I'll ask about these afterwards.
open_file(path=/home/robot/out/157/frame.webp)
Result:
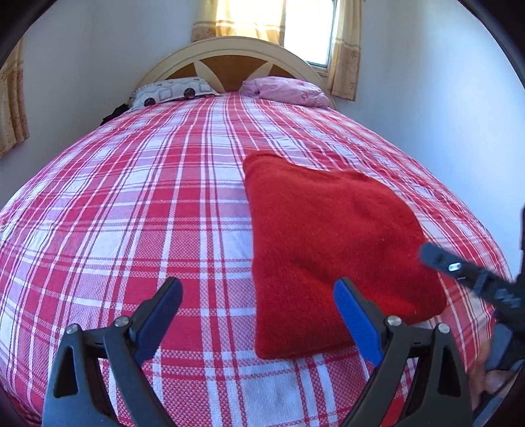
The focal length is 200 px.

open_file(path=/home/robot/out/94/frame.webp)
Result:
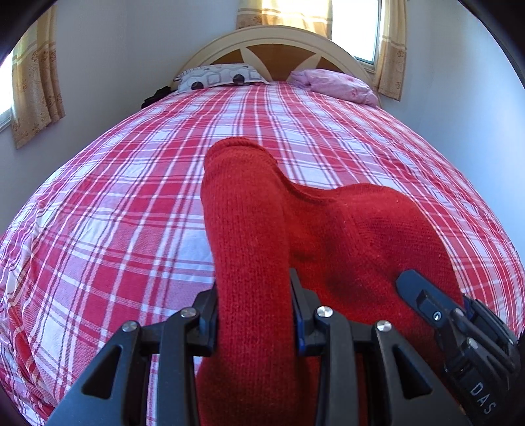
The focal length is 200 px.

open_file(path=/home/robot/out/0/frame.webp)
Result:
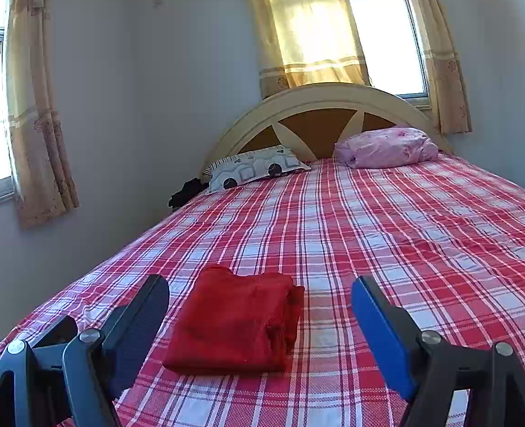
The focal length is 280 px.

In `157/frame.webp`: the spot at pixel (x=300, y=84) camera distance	120.8 cm.
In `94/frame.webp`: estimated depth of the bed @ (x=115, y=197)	26.6 cm.
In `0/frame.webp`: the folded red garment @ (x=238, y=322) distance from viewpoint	42.0 cm.
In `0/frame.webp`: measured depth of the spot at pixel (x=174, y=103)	208.6 cm.
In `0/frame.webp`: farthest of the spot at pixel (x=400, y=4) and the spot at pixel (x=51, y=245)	The spot at pixel (x=400, y=4).
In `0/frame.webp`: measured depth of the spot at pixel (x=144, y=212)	212.6 cm.
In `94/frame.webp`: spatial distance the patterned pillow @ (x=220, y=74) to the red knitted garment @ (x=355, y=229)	132.5 cm.
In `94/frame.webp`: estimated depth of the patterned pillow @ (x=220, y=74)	100.2 cm.
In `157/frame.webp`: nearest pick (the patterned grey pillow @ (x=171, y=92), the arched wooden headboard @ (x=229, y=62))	The patterned grey pillow.
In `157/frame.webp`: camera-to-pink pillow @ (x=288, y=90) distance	110.3 cm.
